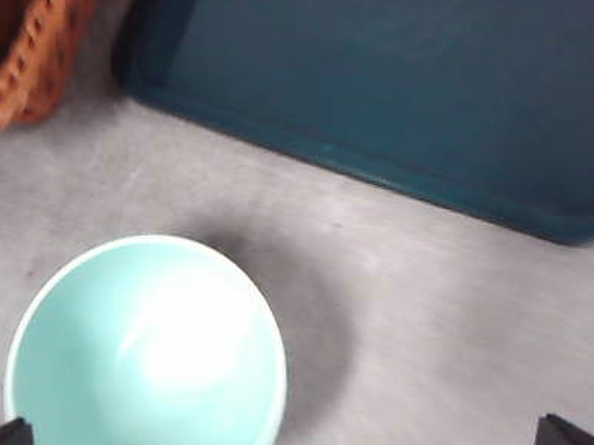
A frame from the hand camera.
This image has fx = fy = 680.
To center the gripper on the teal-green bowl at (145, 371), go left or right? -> left
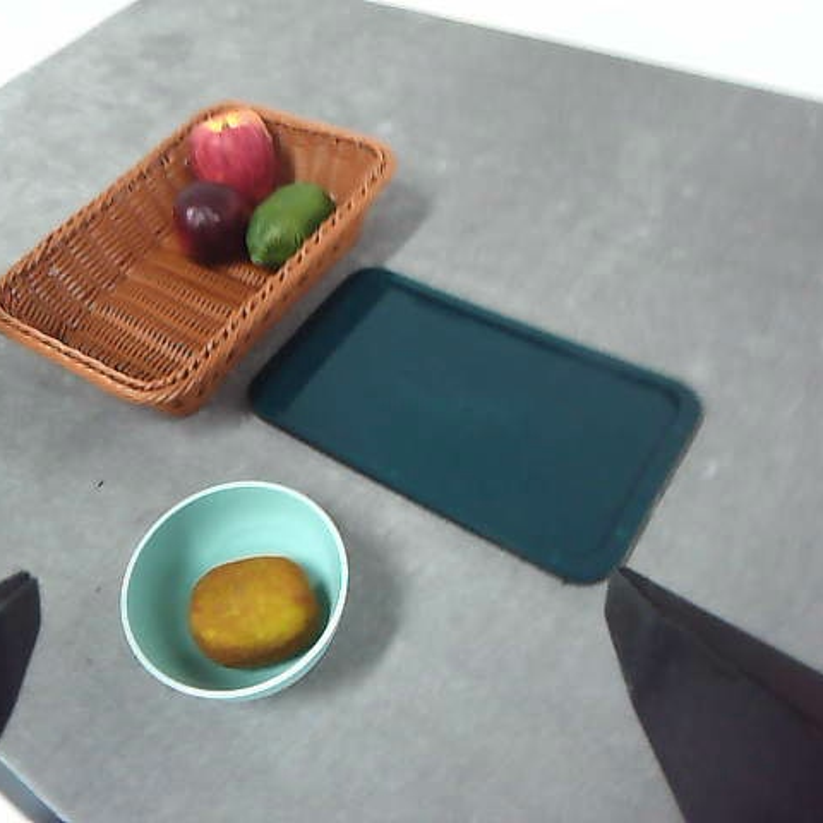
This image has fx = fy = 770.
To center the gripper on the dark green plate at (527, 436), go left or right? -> right
